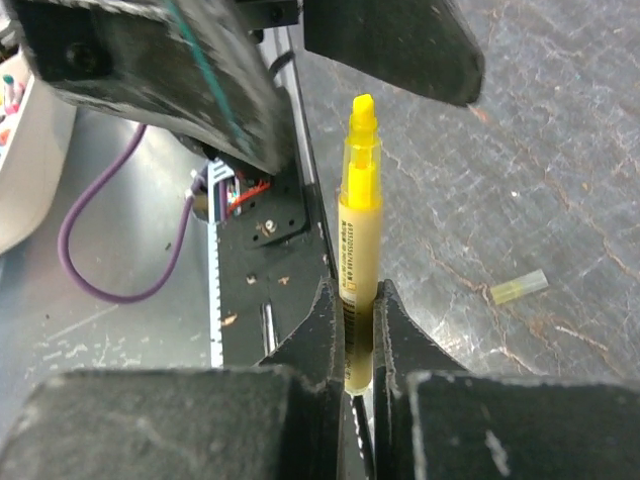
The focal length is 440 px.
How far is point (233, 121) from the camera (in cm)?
8.9
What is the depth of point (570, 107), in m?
0.356
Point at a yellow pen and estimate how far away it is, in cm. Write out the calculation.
Position in the image: (361, 202)
Endpoints: (339, 244), (379, 244)
Span in the image = 379 − 339 = 40 px
Real span ≈ 1.0 cm
Depth = focal length × real span ÷ span in the image = 440 × 1.0 ÷ 40 = 11.0 cm
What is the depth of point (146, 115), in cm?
10.6
